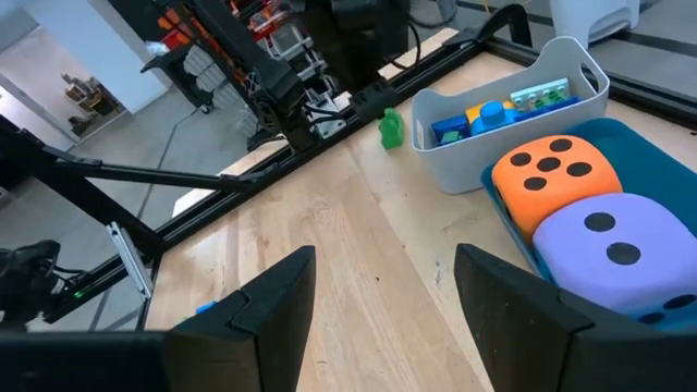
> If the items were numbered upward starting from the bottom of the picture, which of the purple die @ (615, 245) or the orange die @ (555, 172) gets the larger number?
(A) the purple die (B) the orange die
B
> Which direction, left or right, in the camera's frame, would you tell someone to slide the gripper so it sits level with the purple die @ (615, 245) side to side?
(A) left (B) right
B
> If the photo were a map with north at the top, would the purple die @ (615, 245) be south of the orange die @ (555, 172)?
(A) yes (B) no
A
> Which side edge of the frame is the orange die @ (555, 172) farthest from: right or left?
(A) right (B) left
B
